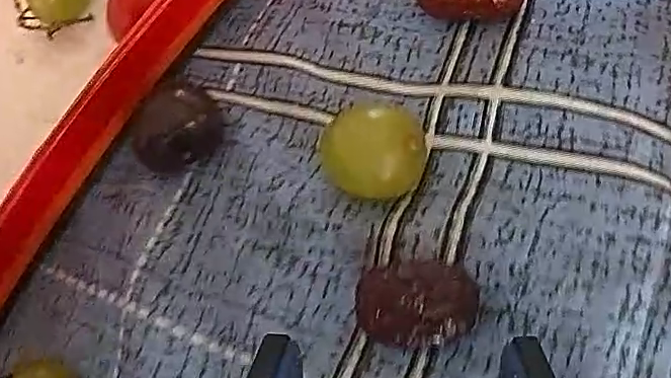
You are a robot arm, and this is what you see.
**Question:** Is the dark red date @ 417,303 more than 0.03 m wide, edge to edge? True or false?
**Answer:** false

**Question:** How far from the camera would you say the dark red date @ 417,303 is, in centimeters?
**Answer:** approx. 13 cm

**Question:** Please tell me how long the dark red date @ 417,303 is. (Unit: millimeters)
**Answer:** approx. 28 mm

